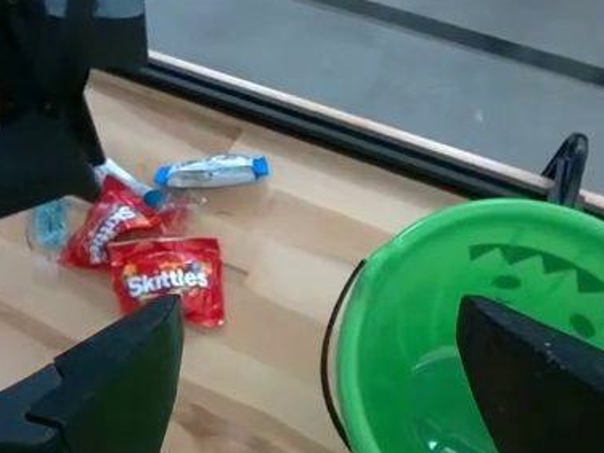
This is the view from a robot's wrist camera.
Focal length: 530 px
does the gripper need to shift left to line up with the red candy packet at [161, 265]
Yep.

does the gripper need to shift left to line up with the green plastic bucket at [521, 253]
Nope.

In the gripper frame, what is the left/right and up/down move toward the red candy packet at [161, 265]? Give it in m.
The sideways and vertical offset from the gripper's axis to the red candy packet at [161, 265] is 0.101 m to the left and 0.100 m down.

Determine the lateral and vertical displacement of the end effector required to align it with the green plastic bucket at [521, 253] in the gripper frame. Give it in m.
Aligning the claw with the green plastic bucket at [521, 253] in the gripper frame takes 0.116 m to the right and 0.051 m down.

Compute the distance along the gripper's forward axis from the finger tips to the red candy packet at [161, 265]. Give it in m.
The red candy packet at [161, 265] is 0.255 m ahead.

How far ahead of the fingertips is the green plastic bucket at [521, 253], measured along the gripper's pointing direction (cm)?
Estimated 16.4 cm.

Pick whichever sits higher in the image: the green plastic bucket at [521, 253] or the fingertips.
The green plastic bucket at [521, 253] is higher in the image.

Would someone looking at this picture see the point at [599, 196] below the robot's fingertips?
Nope.

